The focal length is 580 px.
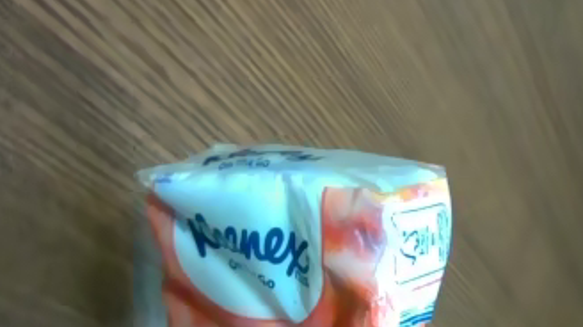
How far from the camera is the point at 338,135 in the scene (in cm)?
19.2

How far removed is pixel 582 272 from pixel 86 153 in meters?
0.356

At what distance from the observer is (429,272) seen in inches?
3.42

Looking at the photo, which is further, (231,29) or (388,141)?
(388,141)

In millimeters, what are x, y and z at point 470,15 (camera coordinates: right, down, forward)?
(78, -65, 244)

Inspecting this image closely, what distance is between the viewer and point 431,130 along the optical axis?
9.08 inches

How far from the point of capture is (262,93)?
0.168 m

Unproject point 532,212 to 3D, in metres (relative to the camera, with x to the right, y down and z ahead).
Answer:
(0.135, 0.027, 0.309)

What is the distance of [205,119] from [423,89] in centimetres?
10.4

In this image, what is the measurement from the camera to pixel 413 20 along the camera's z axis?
21.7 cm

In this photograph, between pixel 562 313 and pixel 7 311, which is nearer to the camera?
pixel 7 311

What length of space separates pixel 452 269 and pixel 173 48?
164 mm

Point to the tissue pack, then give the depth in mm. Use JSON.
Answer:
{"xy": [299, 294], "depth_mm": 91}

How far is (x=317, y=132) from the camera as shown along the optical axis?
0.185 meters

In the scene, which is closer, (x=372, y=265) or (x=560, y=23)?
(x=372, y=265)

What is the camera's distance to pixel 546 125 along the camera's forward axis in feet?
1.024

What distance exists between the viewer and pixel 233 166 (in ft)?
0.326
